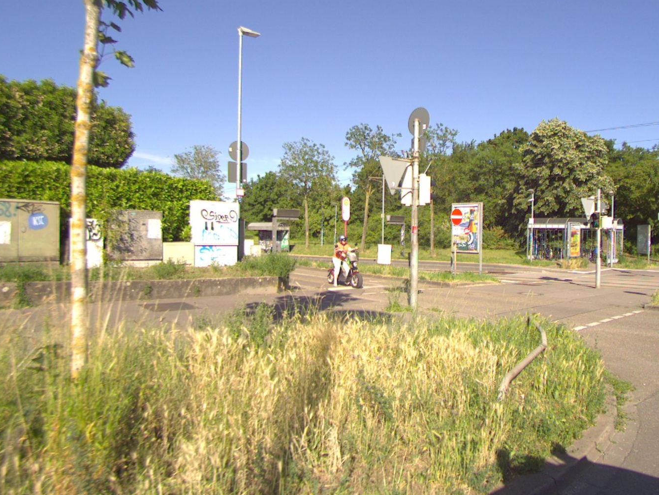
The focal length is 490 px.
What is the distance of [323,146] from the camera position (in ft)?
149

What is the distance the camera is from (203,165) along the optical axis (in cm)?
6435

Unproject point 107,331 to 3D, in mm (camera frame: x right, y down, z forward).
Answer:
(-2965, 1086, 6864)

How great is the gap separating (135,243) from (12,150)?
3289mm

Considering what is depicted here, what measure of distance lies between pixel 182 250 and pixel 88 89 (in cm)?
940

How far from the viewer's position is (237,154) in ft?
48.7

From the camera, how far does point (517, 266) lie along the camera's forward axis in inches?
1075

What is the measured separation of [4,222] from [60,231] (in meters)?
0.94

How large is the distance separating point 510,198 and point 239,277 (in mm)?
35621

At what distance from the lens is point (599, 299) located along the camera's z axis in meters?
12.7

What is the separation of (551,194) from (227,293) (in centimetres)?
3146

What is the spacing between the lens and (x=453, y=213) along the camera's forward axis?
55.4 feet

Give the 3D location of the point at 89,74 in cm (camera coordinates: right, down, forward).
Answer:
(-138, -96, 295)

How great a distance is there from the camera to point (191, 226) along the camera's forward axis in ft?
41.0

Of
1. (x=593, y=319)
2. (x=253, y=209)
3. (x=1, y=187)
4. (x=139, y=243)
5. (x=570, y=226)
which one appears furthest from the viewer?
(x=253, y=209)

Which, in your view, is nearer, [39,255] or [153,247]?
[39,255]

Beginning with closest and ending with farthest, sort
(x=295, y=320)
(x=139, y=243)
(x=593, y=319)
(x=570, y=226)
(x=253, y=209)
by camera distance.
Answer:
1. (x=295, y=320)
2. (x=593, y=319)
3. (x=139, y=243)
4. (x=570, y=226)
5. (x=253, y=209)

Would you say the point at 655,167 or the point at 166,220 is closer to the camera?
the point at 166,220

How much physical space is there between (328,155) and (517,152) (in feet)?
57.5

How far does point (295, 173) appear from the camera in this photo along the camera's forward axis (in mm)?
45155

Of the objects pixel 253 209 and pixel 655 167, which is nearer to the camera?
pixel 655 167

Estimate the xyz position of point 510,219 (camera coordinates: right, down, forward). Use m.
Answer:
(16.09, -2.40, 42.50)

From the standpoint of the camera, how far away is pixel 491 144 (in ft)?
148
